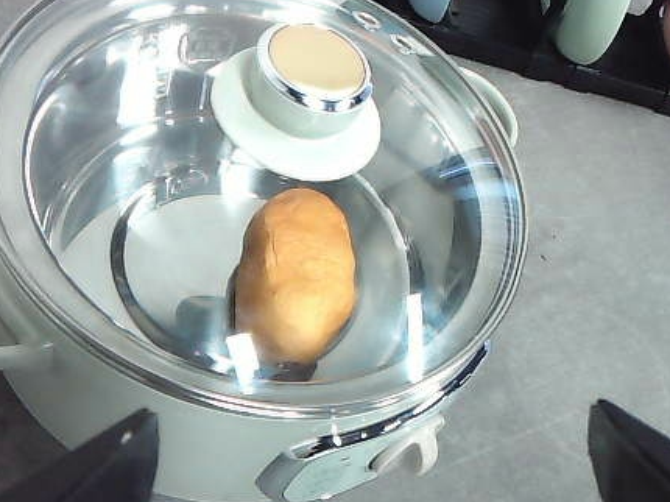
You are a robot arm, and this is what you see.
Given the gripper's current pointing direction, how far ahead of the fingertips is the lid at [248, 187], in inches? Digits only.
12.3
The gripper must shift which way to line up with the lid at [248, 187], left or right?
left
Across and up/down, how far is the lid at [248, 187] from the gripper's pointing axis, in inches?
3.1 to the left and 1.6 down
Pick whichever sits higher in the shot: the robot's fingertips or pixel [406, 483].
the robot's fingertips
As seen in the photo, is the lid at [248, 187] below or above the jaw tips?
above
